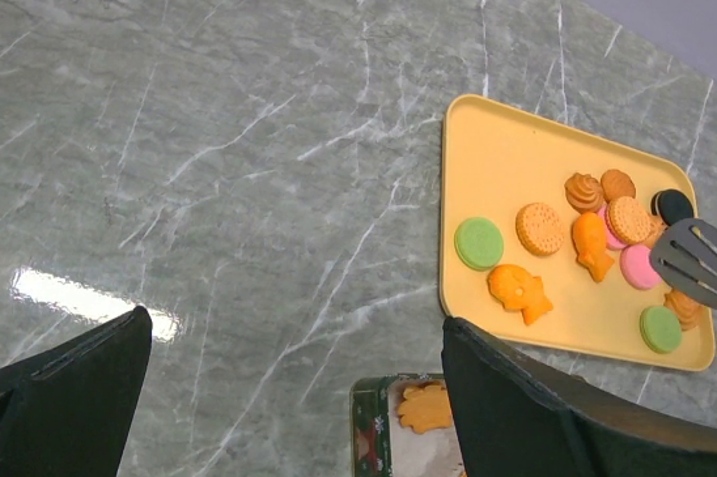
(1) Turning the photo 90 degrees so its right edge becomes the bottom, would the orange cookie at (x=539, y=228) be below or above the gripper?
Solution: Below.
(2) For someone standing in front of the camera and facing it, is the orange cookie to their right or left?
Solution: Left.
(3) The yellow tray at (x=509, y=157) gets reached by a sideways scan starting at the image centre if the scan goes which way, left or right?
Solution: Right.
